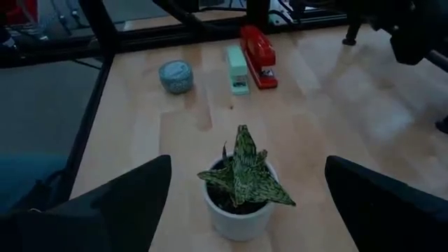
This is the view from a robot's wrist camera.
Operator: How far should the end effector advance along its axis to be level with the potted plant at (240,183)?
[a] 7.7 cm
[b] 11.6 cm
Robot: [a]
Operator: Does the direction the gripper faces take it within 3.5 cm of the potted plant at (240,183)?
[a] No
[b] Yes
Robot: [a]
